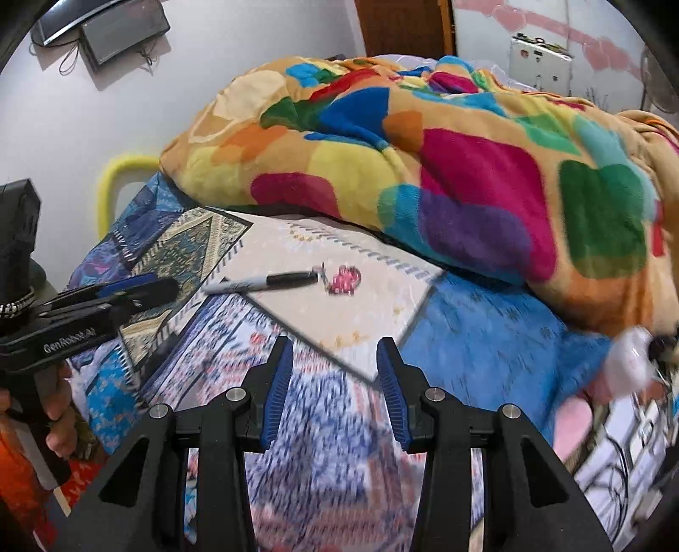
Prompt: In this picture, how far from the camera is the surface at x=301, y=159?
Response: 31.2 cm.

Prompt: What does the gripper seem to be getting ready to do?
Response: It seems to be getting ready to pick up one of the small items lying on the patchwork cloth.

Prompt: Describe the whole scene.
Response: Two black gripper fingers point toward a bed-like surface covered with a patchwork cloth, where a marker and a small pinkish-red item lie. A bunched-up, brightly coloured blanket sits behind them, with a pale wall and a white door-like panel with pink hearts in the background. At the left, a hand holds a black device with lettering on it, and some clutter and cables are at the right.

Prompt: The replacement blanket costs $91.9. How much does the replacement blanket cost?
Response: $91.9

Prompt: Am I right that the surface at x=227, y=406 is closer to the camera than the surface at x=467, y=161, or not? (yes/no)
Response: Yes.

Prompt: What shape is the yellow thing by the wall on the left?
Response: It is a curved, tube-like arch.

